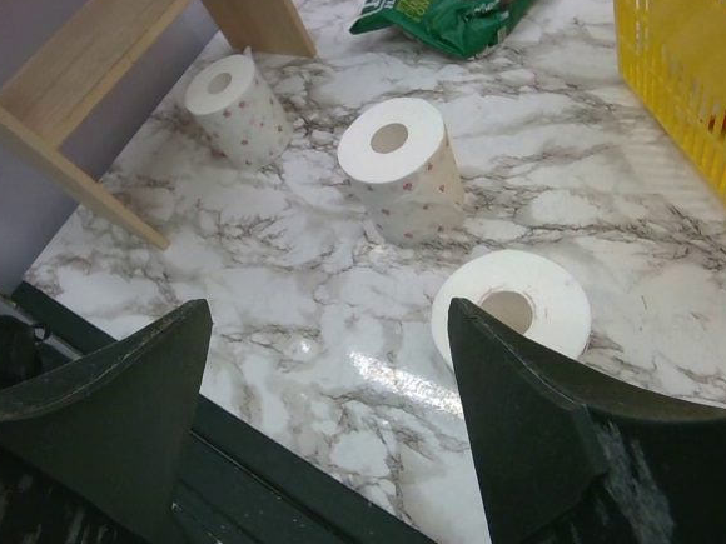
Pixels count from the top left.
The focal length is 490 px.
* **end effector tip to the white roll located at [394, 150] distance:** 0.340 m
